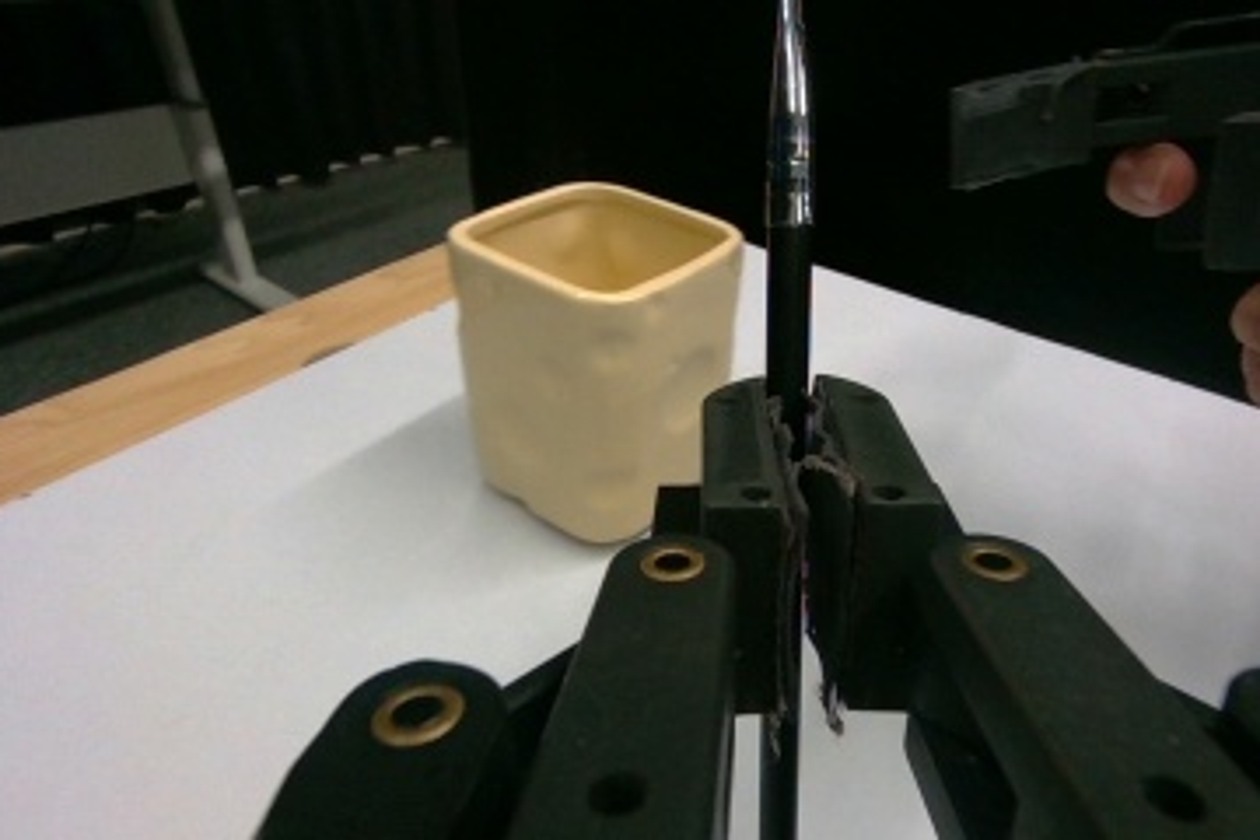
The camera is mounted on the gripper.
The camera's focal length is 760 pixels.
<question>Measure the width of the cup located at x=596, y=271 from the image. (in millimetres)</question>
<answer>96 millimetres</answer>
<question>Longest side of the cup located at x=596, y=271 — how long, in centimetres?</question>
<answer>14.0 centimetres</answer>
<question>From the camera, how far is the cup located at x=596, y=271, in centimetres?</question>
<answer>31.9 centimetres</answer>
